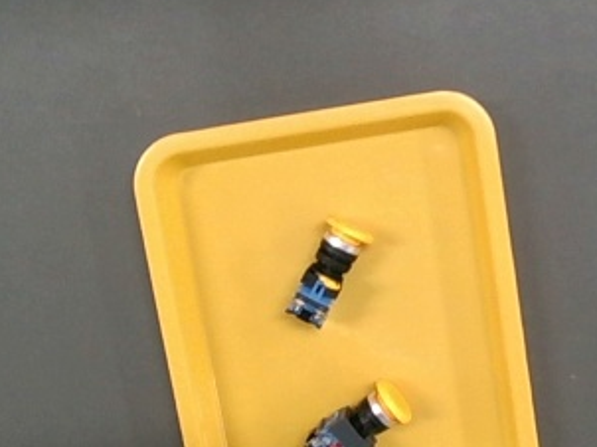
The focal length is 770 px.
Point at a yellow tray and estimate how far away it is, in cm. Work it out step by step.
Pixel: (236, 198)
Opposite edges: (168, 357), (516, 303)
Apparent size = sqrt((516 - 168)^2 + (357 - 303)^2) = 352 px
True size ≈ 26.2 cm
Distance from the camera = focal length * true size / apparent size = 770 * 26.2 / 352 = 57.3 cm
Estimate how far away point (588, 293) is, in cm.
58.7
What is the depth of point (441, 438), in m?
0.601
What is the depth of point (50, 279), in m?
0.598
